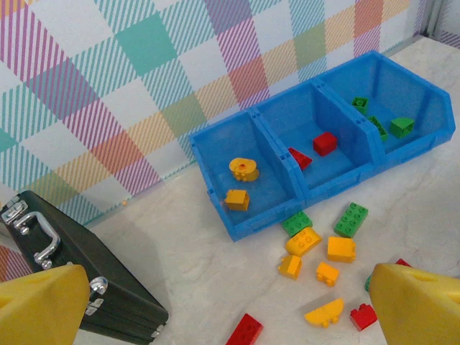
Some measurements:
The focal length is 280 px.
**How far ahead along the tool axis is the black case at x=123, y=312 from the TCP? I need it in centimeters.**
Roughly 19.9 cm

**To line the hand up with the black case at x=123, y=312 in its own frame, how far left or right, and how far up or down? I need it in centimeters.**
Left 14.3 cm, down 27.4 cm

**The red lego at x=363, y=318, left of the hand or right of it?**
Right

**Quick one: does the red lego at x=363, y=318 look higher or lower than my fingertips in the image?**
Lower

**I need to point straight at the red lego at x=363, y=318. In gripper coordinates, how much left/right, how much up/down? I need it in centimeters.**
Right 19.7 cm, down 29.1 cm

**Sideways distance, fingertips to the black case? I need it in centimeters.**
Left 14.3 cm

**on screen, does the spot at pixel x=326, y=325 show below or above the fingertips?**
Below

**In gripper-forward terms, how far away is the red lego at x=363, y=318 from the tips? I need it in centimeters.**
Roughly 20.1 cm

